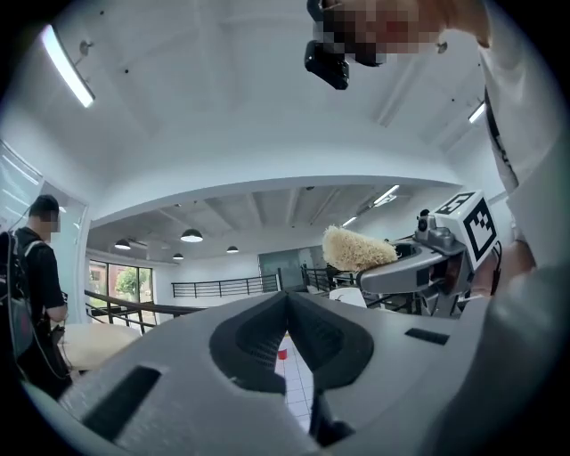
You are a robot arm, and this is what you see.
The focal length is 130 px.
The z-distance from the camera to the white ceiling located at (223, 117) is 161 centimeters.
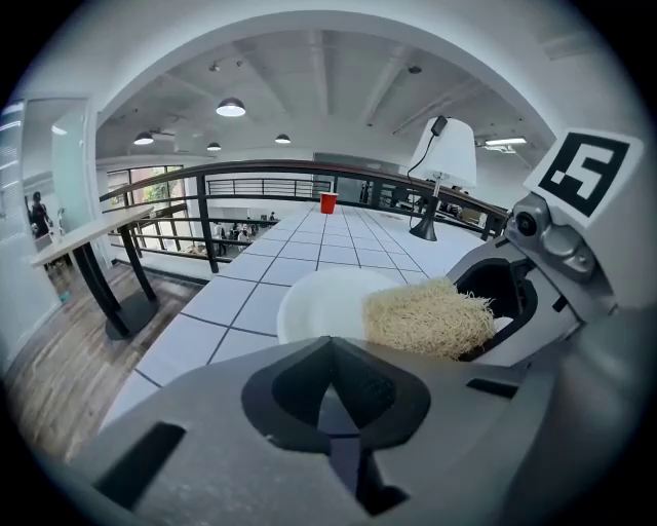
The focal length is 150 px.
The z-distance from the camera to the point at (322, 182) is 611 centimeters.
